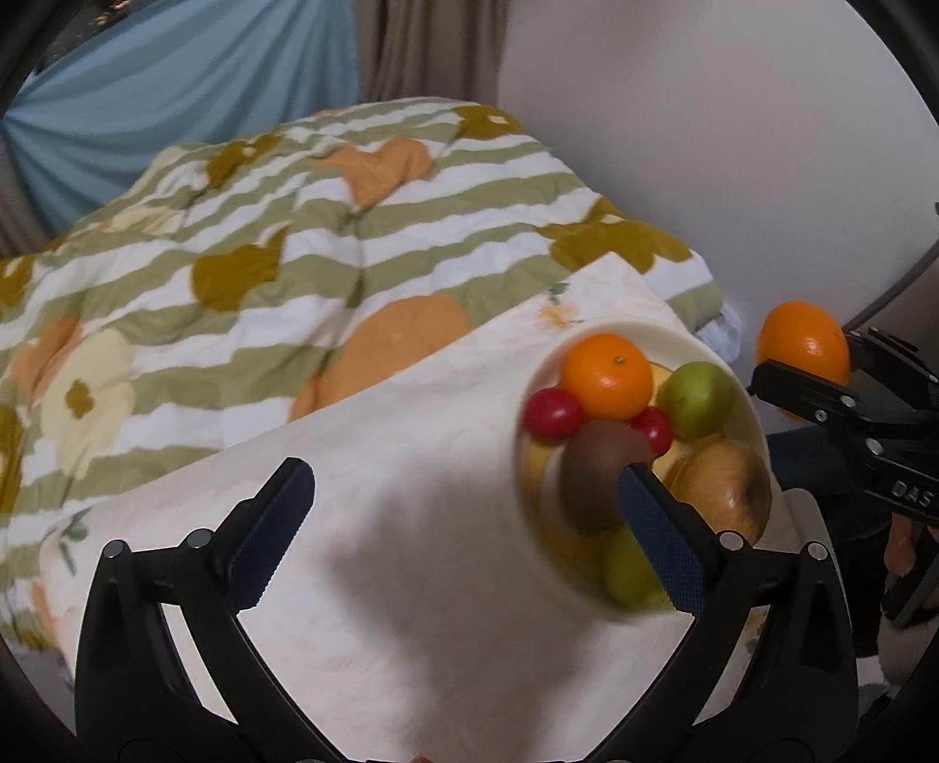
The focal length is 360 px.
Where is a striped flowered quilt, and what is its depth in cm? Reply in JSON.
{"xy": [265, 276], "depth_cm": 44.9}
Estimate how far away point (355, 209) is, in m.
0.566
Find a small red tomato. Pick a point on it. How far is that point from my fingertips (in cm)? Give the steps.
Where the fingertips would meet: pixel (466, 454), depth ≈ 13.1 cm
Small red tomato: pixel (552, 417), depth ≈ 18.7 cm
Forward = object depth − fingertip depth = 18.7 − 13.1 = 5.6 cm
Right of the fingertips ≈ 4.5 cm
Down from the fingertips ≈ -0.4 cm
Distance = √(forward² + right² + down²) = √(5.6² + 4.5² + (-0.4)²) = 7.2 cm
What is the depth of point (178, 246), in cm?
47.9
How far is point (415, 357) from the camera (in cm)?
39.6
